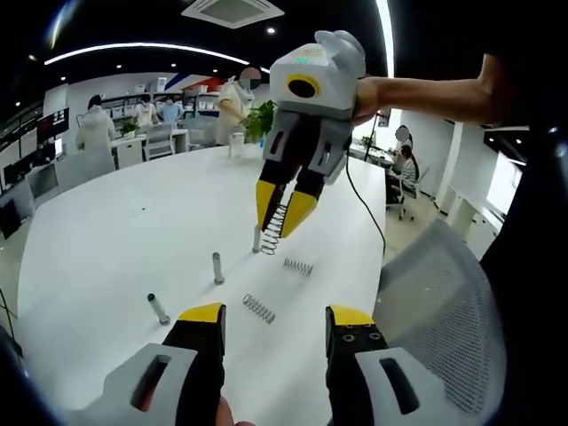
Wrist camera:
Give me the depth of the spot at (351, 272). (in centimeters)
It's 34.2 centimeters away.

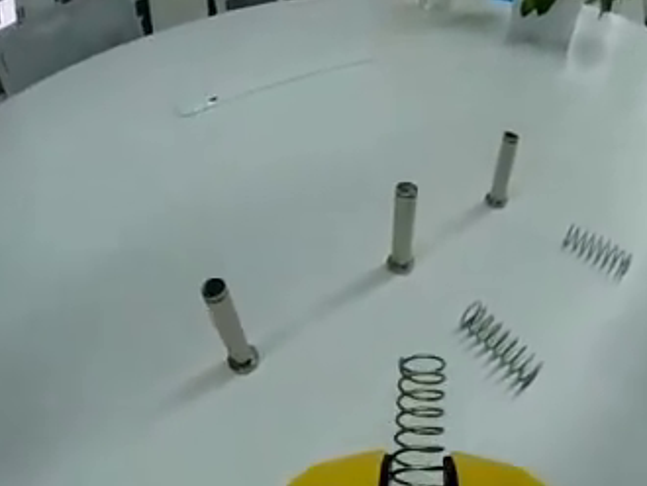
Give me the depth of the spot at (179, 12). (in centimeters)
It's 244.0 centimeters away.

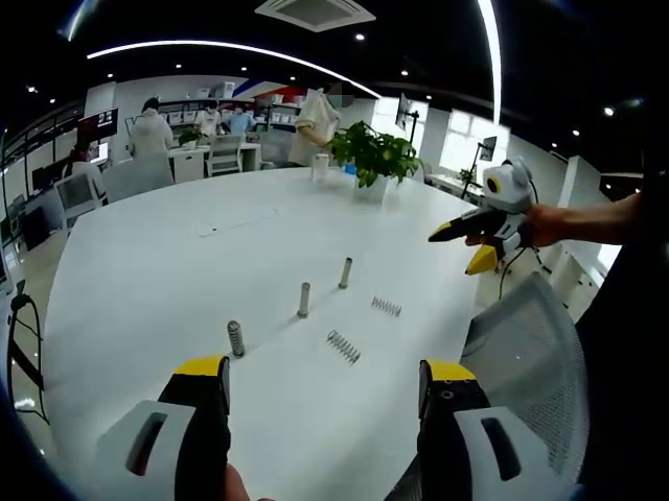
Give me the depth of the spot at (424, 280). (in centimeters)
It's 46.1 centimeters away.

